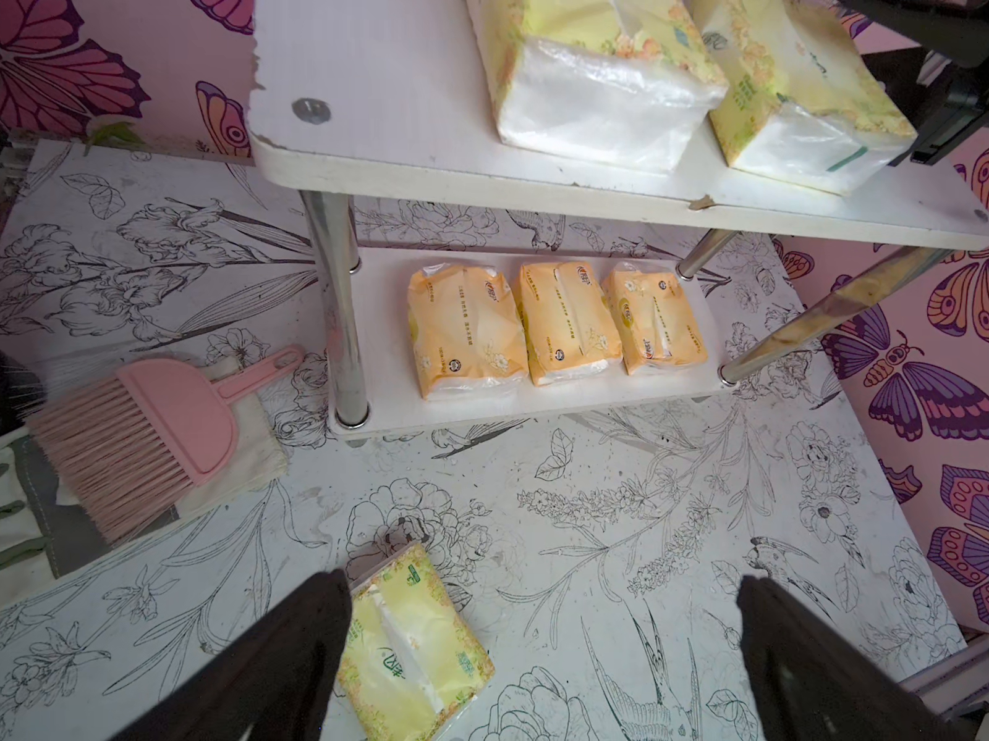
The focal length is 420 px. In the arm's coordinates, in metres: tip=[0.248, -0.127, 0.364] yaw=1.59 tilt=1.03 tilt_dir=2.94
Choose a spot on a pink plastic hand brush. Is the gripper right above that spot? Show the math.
Pink plastic hand brush: at (157, 422)
Spot straight below the gripper: (421, 615)
Error right in the picture ≈ -0.241 m
Error up in the picture ≈ 0.138 m
Picture right, in the arm's axes = (cos(yaw), sin(yaw)) = (cos(1.59), sin(1.59)) = (-0.019, 1.000)
Picture up, in the arm's axes = (-sin(yaw), cos(yaw)) = (-1.000, -0.019)
Move = error right × picture right + error up × picture up = -0.241 × (-0.019, 1.000) + 0.138 × (-1.000, -0.019) = (-0.133, -0.244) m
Goal = tip + move = (0.248, -0.127) + (-0.133, -0.244) = (0.115, -0.371) m
Distance to move = √((-0.133)² + (-0.244)²) = 0.278 m
Lined up (within 0.02 m)? 0.278 ≥ 0.02, so no
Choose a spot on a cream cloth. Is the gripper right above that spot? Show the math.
Cream cloth: at (254, 447)
Spot straight below the gripper: (421, 615)
Error right in the picture ≈ -0.167 m
Error up in the picture ≈ 0.129 m
Picture right, in the arm's axes = (cos(yaw), sin(yaw)) = (cos(1.59), sin(1.59)) = (-0.019, 1.000)
Picture up, in the arm's axes = (-sin(yaw), cos(yaw)) = (-1.000, -0.019)
Move = error right × picture right + error up × picture up = -0.167 × (-0.019, 1.000) + 0.129 × (-1.000, -0.019) = (-0.126, -0.169) m
Goal = tip + move = (0.248, -0.127) + (-0.126, -0.169) = (0.122, -0.296) m
Distance to move = √((-0.126)² + (-0.169)²) = 0.211 m
Lined up (within 0.02 m)? 0.211 ≥ 0.02, so no
